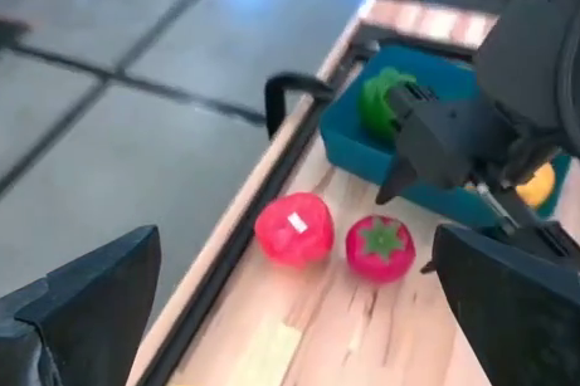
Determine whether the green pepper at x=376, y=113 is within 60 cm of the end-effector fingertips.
Yes
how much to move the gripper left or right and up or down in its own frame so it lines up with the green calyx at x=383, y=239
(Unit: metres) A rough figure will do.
Right: 0.10 m, down: 0.13 m
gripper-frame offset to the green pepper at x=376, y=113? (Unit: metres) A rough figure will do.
Right: 0.13 m, down: 0.04 m, forward: 0.40 m
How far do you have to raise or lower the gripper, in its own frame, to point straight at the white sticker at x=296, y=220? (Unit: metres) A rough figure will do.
Down: 0.12 m
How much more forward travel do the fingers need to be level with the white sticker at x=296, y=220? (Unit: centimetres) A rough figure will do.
27 cm
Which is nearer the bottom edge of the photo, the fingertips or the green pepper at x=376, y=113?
The fingertips
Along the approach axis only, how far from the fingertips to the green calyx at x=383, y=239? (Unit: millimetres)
242 mm
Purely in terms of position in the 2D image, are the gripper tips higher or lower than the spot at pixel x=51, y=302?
Higher
